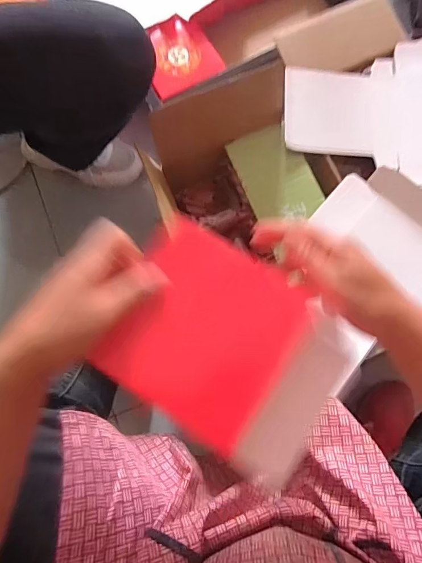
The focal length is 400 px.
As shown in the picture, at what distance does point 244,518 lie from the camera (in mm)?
400

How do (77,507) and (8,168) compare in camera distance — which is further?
(8,168)

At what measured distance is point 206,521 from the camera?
40.2 centimetres

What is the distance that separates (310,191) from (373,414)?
1.304ft

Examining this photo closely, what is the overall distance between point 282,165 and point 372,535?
487 millimetres

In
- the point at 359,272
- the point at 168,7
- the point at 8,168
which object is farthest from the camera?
the point at 8,168

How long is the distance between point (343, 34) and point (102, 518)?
770 millimetres

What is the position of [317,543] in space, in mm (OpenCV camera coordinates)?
(99, 246, 376)

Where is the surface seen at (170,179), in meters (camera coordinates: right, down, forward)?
(-0.078, -0.198, 0.779)

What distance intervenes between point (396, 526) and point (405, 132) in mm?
556

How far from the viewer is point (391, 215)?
60.1 centimetres

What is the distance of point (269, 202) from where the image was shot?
0.614 meters

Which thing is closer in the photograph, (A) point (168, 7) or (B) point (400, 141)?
(B) point (400, 141)

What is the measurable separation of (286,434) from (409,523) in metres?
0.209

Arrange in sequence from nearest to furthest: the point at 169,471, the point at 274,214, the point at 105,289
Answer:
the point at 105,289
the point at 169,471
the point at 274,214

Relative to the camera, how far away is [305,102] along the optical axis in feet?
2.056

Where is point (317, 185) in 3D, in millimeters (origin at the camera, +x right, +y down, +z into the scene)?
(162, -147, 613)

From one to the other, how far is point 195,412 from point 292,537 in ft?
0.652

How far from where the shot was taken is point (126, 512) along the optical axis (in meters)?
0.379

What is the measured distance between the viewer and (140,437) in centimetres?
51.1

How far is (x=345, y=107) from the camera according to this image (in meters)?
0.644

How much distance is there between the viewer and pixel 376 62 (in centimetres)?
64.9

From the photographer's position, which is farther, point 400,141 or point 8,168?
point 8,168
